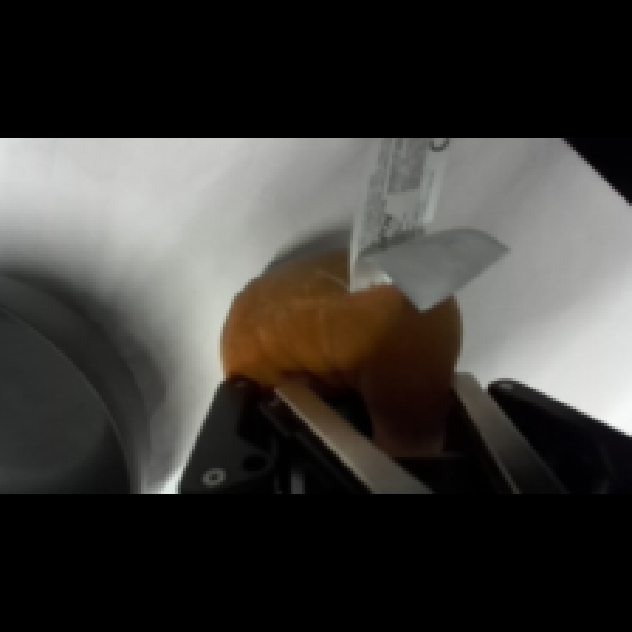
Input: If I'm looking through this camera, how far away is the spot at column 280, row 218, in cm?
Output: 17.0cm
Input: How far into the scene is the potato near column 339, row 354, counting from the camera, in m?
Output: 0.118m
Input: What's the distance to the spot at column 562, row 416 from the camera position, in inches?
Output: 3.8in
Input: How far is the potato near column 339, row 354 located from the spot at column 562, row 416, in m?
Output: 0.067m
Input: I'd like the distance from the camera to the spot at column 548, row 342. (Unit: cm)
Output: 19.5cm
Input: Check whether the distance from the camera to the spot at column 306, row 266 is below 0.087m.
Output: Nope
